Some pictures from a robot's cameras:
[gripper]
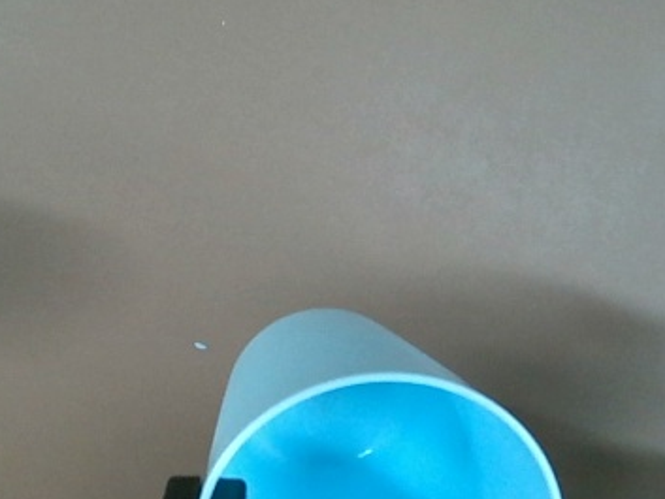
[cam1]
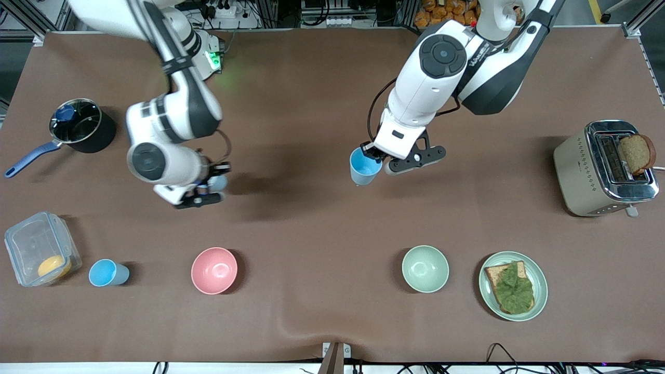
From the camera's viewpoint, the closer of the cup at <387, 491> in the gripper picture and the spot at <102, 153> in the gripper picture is the cup at <387, 491> in the gripper picture.
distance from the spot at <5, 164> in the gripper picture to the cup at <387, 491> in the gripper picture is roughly 30.1 centimeters
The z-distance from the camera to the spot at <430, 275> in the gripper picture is 48.1 centimeters.
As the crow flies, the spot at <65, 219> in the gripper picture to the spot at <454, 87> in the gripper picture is 25.0 centimeters.
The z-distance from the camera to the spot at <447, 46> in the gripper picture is 45.7 centimeters.
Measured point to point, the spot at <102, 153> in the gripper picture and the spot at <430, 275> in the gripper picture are 21.9 centimeters apart.
